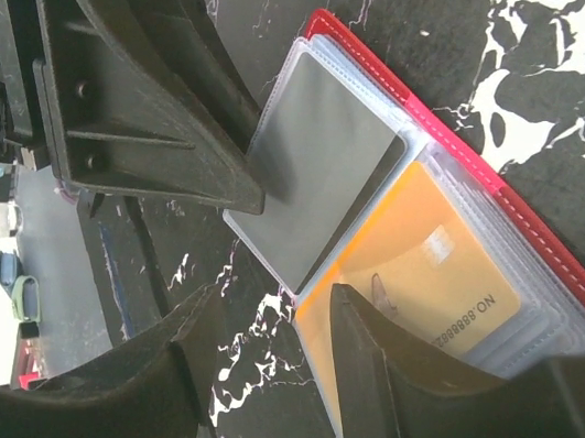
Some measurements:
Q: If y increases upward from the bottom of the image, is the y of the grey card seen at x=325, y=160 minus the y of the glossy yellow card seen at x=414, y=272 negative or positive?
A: positive
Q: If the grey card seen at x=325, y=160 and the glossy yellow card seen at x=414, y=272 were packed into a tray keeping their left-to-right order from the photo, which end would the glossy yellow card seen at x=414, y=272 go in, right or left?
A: right
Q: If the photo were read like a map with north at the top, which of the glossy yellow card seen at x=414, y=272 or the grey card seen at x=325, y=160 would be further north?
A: the grey card
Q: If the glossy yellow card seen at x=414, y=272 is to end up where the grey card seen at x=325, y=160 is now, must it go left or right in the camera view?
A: left
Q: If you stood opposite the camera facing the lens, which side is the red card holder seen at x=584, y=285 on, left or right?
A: left
